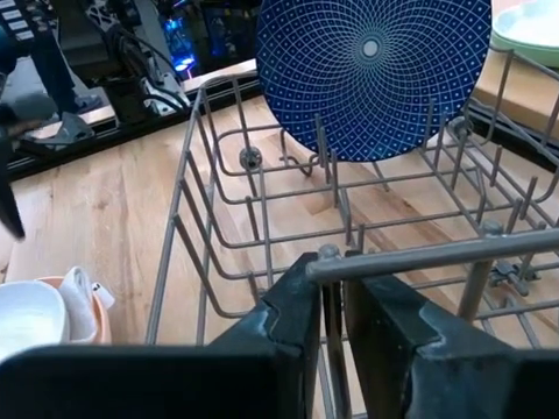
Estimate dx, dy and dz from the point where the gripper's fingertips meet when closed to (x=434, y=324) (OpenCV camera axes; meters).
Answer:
(0.012, 0.002, -0.046)

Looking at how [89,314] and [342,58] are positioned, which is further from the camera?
[342,58]

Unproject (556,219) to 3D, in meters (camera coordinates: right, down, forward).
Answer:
(0.237, 0.008, 0.312)

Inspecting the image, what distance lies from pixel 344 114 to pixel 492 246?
0.953 ft

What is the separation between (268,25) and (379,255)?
11.42 inches

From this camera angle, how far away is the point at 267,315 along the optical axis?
0.225ft

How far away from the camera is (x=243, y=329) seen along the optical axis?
64 millimetres

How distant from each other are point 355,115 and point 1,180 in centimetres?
29.6

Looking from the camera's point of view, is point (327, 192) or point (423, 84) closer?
point (423, 84)

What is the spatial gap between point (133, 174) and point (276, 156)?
0.654ft

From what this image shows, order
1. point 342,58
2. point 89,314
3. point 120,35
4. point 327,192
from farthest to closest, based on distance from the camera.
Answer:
point 120,35 → point 327,192 → point 342,58 → point 89,314

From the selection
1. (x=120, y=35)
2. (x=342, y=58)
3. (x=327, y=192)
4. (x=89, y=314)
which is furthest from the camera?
(x=120, y=35)

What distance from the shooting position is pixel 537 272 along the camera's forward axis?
0.927ft

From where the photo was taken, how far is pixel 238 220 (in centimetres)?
40.9

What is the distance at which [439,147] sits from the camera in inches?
15.09

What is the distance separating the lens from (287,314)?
0.069m

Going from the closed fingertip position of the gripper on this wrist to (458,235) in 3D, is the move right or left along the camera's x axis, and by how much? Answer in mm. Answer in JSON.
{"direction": "right", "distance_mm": 145}

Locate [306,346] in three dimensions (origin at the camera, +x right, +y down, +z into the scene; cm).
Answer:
(0.5, 2.3, 6.4)

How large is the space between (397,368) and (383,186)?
0.350 metres

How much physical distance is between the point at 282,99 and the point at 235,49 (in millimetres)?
2320

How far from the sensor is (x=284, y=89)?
0.342m

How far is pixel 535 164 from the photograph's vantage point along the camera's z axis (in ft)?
1.238

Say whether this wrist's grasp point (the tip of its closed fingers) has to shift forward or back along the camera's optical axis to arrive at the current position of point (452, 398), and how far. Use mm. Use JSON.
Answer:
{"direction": "back", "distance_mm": 63}

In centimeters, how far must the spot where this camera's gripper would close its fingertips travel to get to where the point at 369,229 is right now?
25.4

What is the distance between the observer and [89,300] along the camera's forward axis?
279 mm

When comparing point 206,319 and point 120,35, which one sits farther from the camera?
point 120,35

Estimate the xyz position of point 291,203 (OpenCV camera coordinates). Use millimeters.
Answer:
(14, -7, 412)
